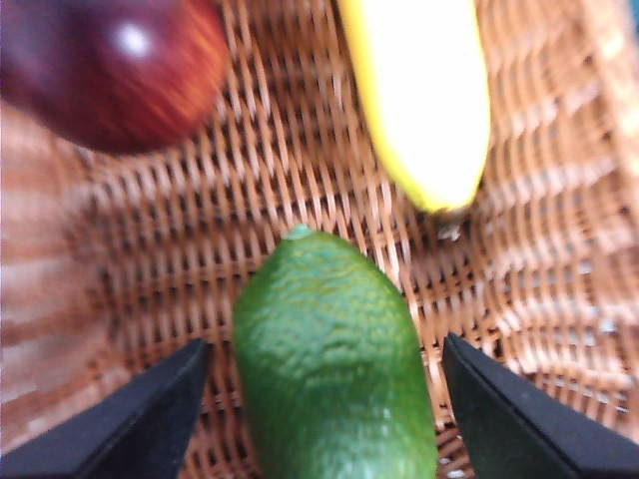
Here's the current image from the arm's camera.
> Scanning the photo from the right edge inward, does the dark red round fruit at pixel (x=111, y=70) show up earlier than the banana?
no
> If someone looks at this photo as it is, which side, left or right, should they search for the dark red round fruit at pixel (x=111, y=70)?
left
> Hit the wicker basket at pixel (x=559, y=250) from its right side, as seen in the image: would it move toward the picture's middle?
yes
> Suppose a haze effect is added that grows stronger toward the bottom of the picture; which of the dark red round fruit at pixel (x=111, y=70) or the avocado looks hazier?
the avocado
